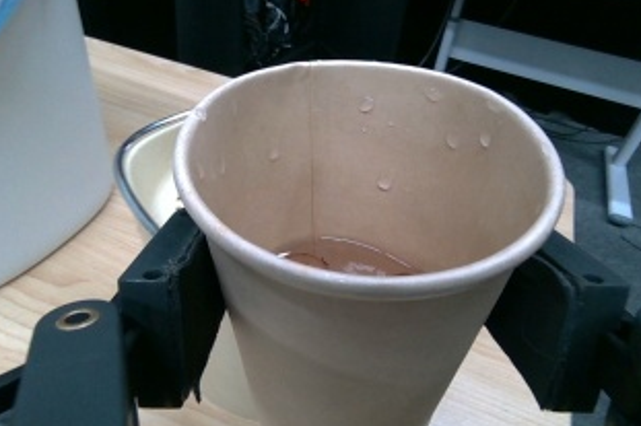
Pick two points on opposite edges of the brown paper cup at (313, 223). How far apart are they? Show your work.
Real size ≈ 6.1 cm
Edge pixels: (178, 137), (479, 328)
Size in the image = √((479 − 178)² + (328 − 137)²) = 356 px
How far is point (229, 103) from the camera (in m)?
0.092
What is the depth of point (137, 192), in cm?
20.0
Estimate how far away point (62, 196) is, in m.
0.317
